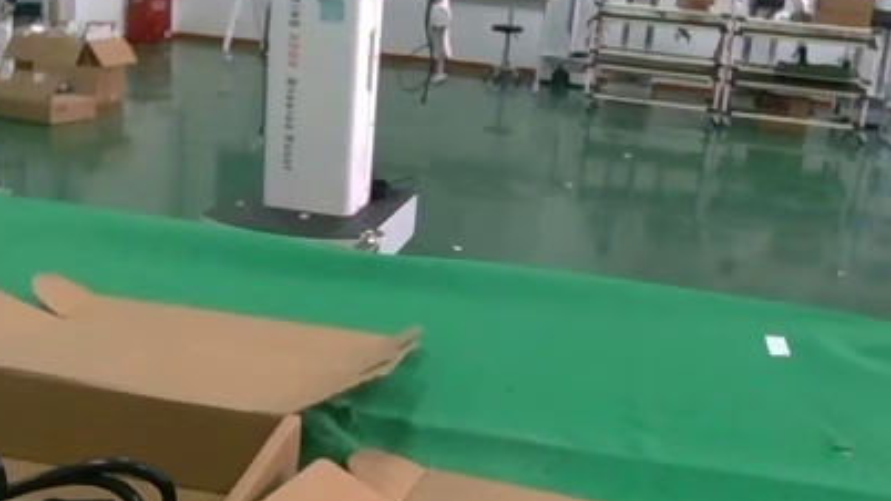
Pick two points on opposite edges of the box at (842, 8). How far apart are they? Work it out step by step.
True size ≈ 36.3 cm
Edges: (815, 5), (872, 13)
Size in the image = √((872 − 815)² + (13 − 5)²) = 58 px
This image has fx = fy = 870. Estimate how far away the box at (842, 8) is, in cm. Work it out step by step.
Distance = focal length × true size ÷ size in the image = 870 × 36.3 ÷ 58 = 544.5 cm
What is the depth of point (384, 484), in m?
0.463
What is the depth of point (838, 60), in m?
5.825
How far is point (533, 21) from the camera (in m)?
6.537
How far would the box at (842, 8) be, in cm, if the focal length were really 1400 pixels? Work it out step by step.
Distance = focal length × true size ÷ size in the image = 1400 × 36.3 ÷ 58 = 876.2 cm
